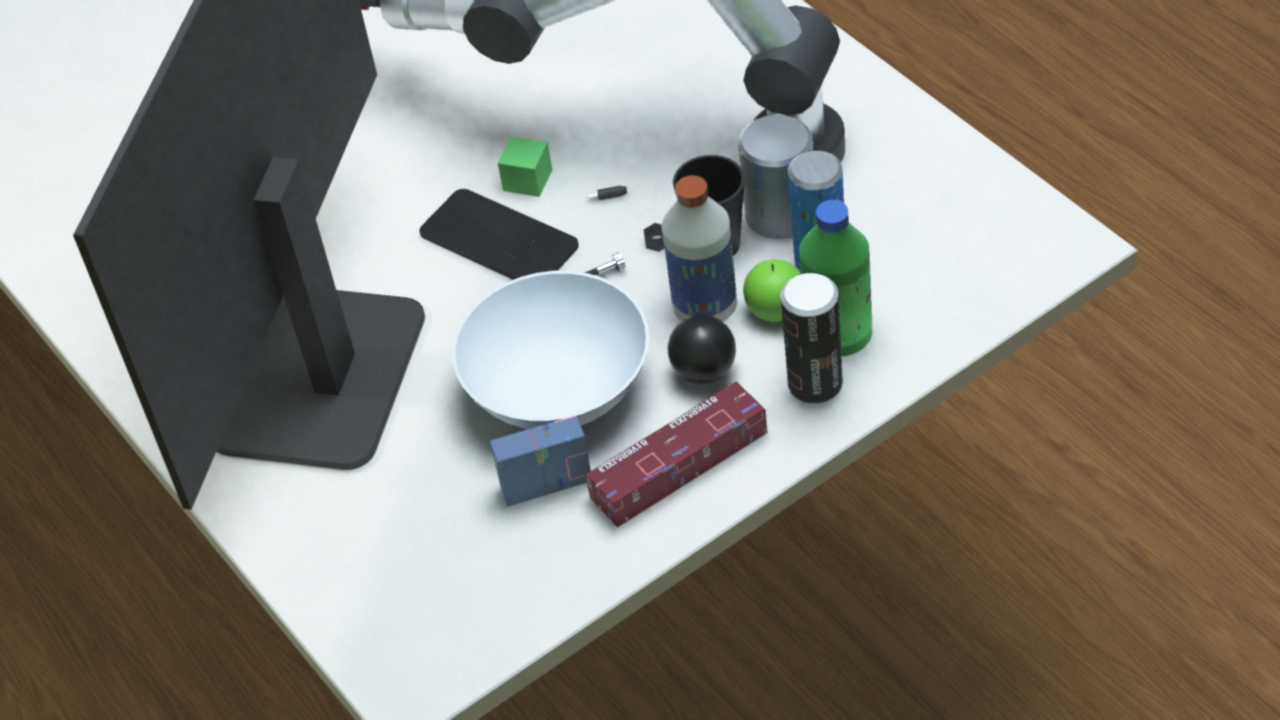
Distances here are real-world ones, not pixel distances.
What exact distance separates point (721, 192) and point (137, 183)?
0.70 meters

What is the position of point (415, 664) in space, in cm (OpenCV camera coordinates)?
(-20.0, 27.2, 211.5)

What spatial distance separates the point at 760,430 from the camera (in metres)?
2.24

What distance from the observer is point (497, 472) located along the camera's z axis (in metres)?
2.21

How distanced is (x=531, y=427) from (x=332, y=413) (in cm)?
21.4

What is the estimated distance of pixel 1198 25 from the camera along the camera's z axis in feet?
11.87

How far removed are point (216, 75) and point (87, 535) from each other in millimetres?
1316

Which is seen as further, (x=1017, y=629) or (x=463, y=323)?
(x=1017, y=629)

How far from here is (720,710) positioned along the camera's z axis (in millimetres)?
2903

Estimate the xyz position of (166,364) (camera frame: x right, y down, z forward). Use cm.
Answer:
(-39.5, 0.4, 197.9)

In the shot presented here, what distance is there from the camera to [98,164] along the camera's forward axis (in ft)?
8.49

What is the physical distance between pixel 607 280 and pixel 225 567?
1026 mm

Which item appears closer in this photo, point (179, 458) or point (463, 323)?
point (179, 458)

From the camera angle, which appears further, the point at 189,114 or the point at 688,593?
the point at 688,593

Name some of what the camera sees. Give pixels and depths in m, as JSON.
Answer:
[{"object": "plug", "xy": [609, 193], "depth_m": 2.465}, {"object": "can", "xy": [770, 171], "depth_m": 2.335}]

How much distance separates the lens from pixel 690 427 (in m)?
2.21

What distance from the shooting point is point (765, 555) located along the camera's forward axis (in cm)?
304.9

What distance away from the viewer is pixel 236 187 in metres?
2.08
